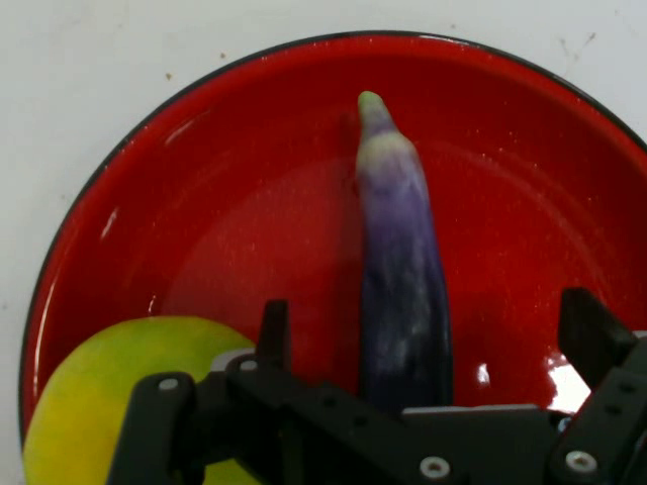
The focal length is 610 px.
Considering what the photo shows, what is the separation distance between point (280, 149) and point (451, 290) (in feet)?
0.291

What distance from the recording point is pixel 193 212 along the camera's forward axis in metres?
0.246

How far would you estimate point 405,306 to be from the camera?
0.203 m

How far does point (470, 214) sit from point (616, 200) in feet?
0.169

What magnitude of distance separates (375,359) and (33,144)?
18.2 centimetres

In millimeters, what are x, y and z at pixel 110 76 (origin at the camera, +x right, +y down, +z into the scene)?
(-96, -74, 276)

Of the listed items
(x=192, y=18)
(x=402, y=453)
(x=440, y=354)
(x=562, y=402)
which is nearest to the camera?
(x=402, y=453)

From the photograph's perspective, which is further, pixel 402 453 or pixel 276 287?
pixel 276 287

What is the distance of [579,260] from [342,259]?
9.1 centimetres

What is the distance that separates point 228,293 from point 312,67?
95 millimetres

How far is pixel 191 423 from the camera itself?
12.6cm

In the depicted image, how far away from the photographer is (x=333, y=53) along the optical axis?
0.749ft

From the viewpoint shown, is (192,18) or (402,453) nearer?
(402,453)

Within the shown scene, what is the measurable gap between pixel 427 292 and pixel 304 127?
3.45 inches

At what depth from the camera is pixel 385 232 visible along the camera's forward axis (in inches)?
8.31

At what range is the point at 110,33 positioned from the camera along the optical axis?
0.918 ft

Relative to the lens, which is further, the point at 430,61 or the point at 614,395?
the point at 430,61

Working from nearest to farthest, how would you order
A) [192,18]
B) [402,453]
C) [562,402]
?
[402,453] < [562,402] < [192,18]

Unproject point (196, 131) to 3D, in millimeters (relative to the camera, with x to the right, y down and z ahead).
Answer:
(-48, -42, 232)

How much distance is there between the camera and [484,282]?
238 mm

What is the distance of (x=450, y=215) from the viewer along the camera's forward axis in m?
0.244

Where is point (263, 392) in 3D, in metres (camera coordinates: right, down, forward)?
(-0.012, 0.031, 0.125)

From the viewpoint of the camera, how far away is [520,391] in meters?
0.231
